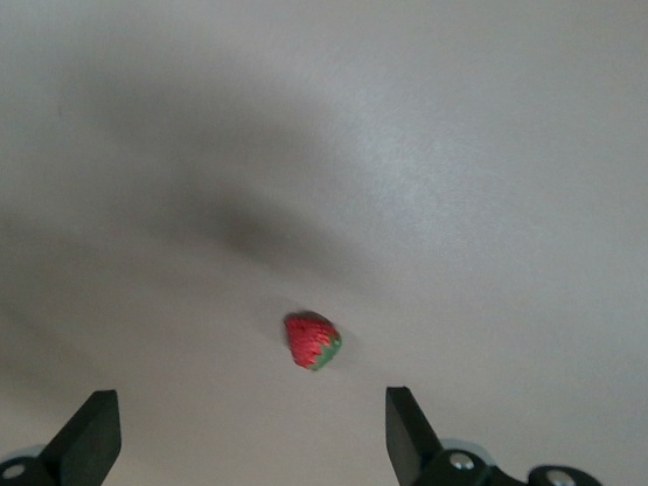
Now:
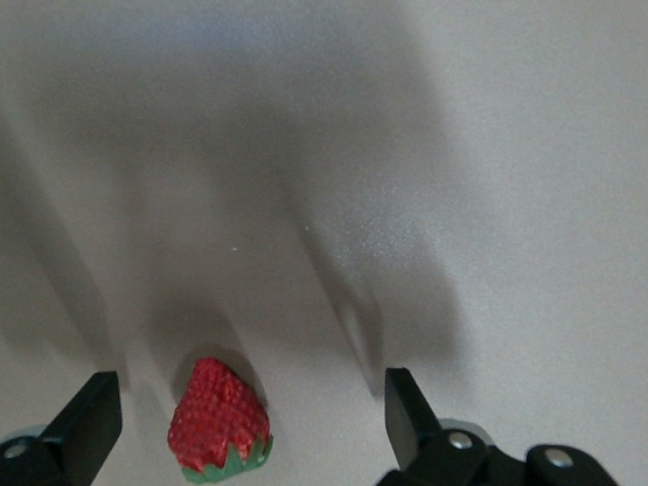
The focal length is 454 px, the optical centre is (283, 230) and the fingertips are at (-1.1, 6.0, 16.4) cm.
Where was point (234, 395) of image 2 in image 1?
[309, 325]
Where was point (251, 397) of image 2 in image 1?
[318, 322]
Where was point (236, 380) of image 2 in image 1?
[307, 320]
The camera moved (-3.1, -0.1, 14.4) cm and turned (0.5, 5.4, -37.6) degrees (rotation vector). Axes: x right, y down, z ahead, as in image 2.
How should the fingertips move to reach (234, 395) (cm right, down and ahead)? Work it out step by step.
Same point in image 1: (309, 325)
Lens distortion: small
With the camera's turn undone = (309, 325) rotated by (-0.5, -5.4, 37.6) degrees = (204, 312)
Shift in y = 312 - 395 = -83 px
Pixels from centre = 312 - 230 = 82 px
Depth = (focal length * move down - pixels from centre * move ahead) / shift = (454 * (-0.1) - 82 * 14.4) / (-83) = (-45.4 - 1180.8) / (-83) = -1226.2 / (-83) = 14.8 cm
Right of the camera = (x - centre x) * depth / focal length = (234 - 283) * 14.8 / 454 = -1.6 cm
Down from the camera = (y - centre y) * depth / focal length = (395 - 230) * 14.8 / 454 = 5.4 cm
Offset = (right, down, depth) - fingertips = (-1.6, 5.4, 14.8) - (-1.1, 6.0, 16.4) = (-0.5, -0.6, -1.6) cm
Would closing now pinch that exact spot? yes
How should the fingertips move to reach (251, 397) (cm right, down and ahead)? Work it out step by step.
Same point in image 1: (318, 322)
Lens distortion: small
With the camera's turn undone = (318, 322) rotated by (-0.5, -5.4, 37.6) degrees = (213, 315)
Shift in y = 315 - 397 = -82 px
Pixels from centre = 315 - 230 = 85 px
Depth = (focal length * move down - pixels from centre * move ahead) / shift = (454 * (-0.1) - 85 * 14.4) / (-82) = (-45.4 - 1224) / (-82) = -1269.4 / (-82) = 15.5 cm
Right of the camera = (x - centre x) * depth / focal length = (251 - 283) * 15.5 / 454 = -1.1 cm
Down from the camera = (y - centre y) * depth / focal length = (397 - 230) * 15.5 / 454 = 5.7 cm
Offset = (right, down, depth) - fingertips = (-1.1, 5.7, 15.5) - (-1.1, 6.0, 16.4) = (0.0, -0.3, -0.9) cm
Would closing now pinch that exact spot? yes
